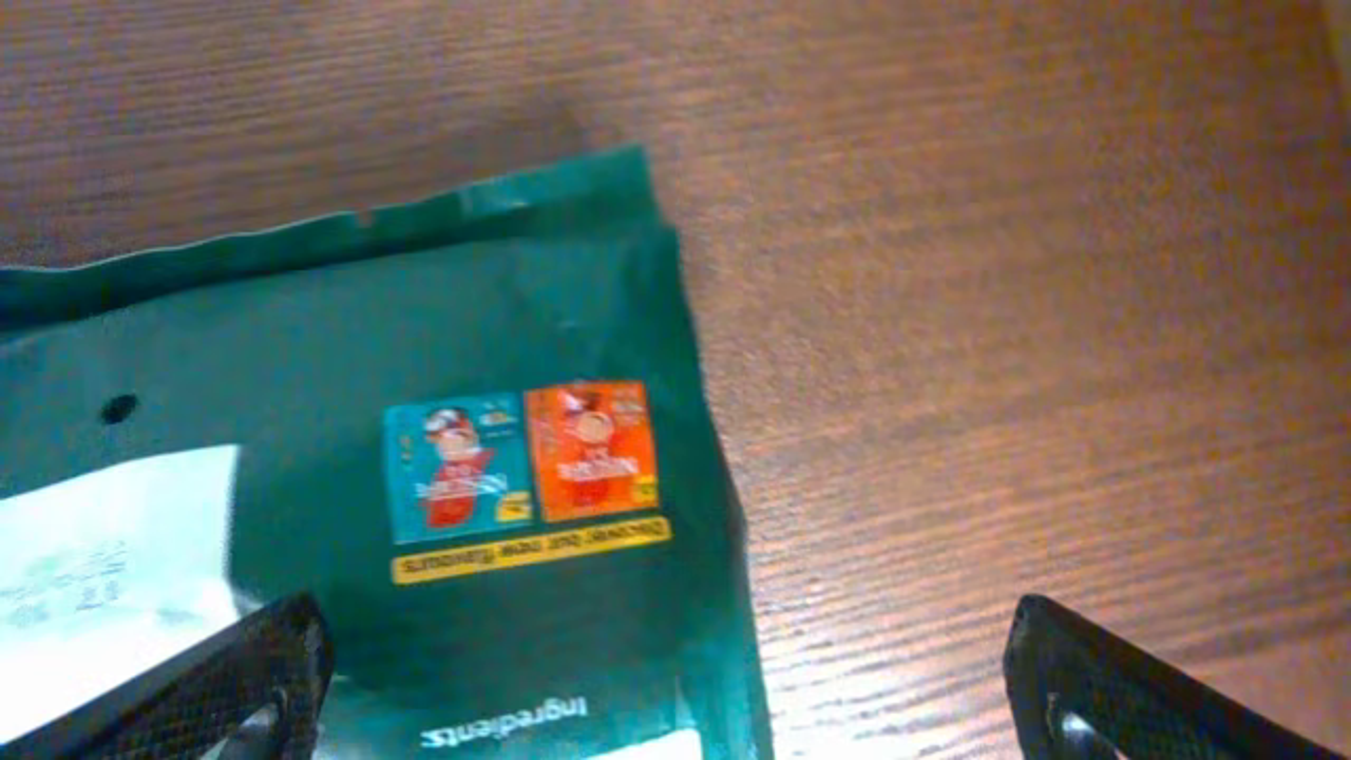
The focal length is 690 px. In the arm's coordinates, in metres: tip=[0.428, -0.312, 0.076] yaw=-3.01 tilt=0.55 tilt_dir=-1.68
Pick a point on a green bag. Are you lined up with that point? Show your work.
Green bag: pixel (340, 347)
Spot straight below the gripper: (651, 600)
Gap right in the image ≈ -0.054 m
Gap up in the image ≈ 0.041 m
Image right, in the arm's axes = (cos(yaw), sin(yaw)) = (cos(-3.01), sin(-3.01)) = (-0.991, -0.131)
Image up, in the arm's axes = (-sin(yaw), cos(yaw)) = (0.131, -0.991)
Move = gap right × image right + gap up × image up = -0.054 × (-0.991, -0.131) + 0.041 × (0.131, -0.991) = (0.059, -0.034) m
New position = tip + move = (0.428, -0.312) + (0.059, -0.034) = (0.487, -0.346) m
Distance to move = √(0.059² + (-0.034)²) = 0.068 m
Lined up (within 0.02 m)? 0.068 ≥ 0.02, so no
